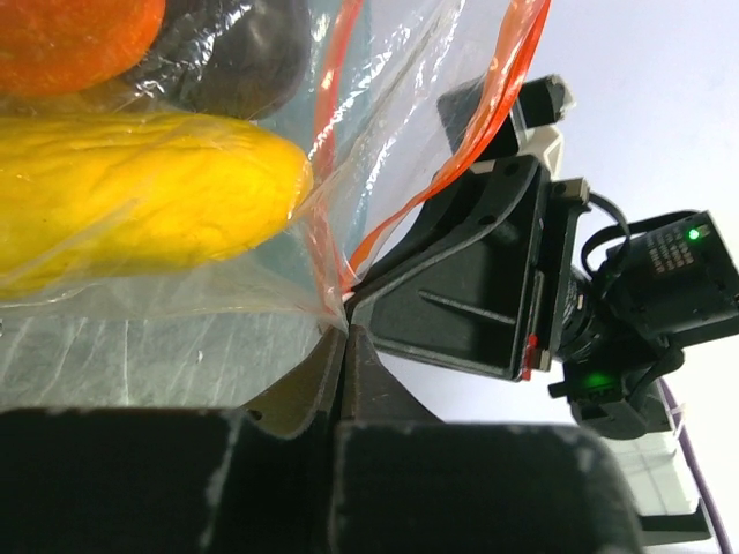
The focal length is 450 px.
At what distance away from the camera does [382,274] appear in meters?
0.171

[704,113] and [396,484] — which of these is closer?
[396,484]

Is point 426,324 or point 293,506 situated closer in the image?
point 293,506

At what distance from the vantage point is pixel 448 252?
17.4 cm

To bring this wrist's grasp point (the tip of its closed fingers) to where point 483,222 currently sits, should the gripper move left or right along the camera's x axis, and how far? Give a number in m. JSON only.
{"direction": "right", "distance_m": 0.054}

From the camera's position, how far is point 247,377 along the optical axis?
45.5 cm

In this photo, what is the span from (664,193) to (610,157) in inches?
4.12

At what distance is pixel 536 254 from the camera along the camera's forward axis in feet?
0.646

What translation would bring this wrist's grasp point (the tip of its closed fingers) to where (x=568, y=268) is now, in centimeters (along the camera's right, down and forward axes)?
(9.5, -2.3, 5.0)

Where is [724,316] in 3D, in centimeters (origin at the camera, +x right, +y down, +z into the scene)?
(18.0, 1.9, 22.5)

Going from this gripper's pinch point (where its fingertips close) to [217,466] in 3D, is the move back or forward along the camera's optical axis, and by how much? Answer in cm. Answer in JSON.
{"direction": "back", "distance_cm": 11.6}

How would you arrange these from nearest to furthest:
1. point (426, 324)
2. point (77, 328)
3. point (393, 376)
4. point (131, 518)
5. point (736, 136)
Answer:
point (131, 518) < point (393, 376) < point (426, 324) < point (77, 328) < point (736, 136)

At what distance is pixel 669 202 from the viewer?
2.415 ft

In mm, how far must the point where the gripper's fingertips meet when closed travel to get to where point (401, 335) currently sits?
23

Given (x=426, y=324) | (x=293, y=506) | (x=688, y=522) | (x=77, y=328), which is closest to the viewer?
(x=293, y=506)

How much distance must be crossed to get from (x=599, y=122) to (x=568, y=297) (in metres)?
0.669

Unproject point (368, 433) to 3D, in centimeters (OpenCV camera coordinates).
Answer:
(0.0, 1.1, 3.3)

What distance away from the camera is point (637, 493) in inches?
15.88

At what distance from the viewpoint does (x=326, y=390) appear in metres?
0.090

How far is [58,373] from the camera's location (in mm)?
213

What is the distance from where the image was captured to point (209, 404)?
0.375 meters

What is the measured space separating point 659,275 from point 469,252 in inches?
4.52

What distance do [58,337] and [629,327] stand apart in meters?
0.309

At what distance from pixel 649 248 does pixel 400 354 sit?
15.8 centimetres

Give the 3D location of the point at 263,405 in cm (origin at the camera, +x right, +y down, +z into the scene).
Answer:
(-1.8, 2.2, 8.0)

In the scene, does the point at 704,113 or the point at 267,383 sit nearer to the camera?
the point at 267,383

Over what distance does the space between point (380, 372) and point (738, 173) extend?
2.878 feet
